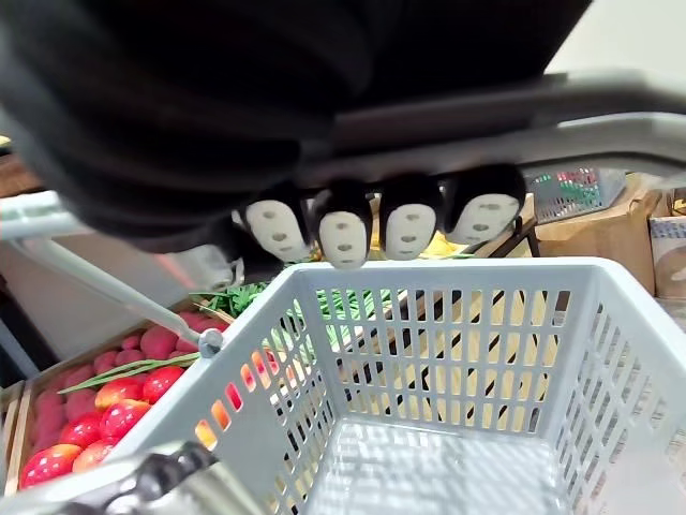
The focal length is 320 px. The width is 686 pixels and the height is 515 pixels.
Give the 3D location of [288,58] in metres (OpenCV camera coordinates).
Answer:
(-0.007, -0.033, 0.050)

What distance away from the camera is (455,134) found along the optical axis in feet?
0.220

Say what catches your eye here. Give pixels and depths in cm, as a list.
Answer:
- handle [536, 106]: 6.2 cm

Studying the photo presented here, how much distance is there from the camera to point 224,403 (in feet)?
0.681

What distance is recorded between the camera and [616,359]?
19.4 cm

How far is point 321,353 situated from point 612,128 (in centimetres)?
29.0

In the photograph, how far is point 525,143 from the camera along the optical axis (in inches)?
2.68

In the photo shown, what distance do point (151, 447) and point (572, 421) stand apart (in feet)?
0.959

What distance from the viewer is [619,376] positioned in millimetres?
188

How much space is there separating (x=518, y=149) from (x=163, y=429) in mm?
192

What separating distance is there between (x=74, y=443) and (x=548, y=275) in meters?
0.686

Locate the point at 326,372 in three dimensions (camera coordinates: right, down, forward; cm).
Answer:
(-0.8, 10.5, 33.0)

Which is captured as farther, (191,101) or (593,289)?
(593,289)

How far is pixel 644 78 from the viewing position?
0.060 m

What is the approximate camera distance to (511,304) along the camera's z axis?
27.6 cm

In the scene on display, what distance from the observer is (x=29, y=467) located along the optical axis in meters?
0.464

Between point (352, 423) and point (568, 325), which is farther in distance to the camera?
point (352, 423)

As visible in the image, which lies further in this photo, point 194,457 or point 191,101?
point 194,457
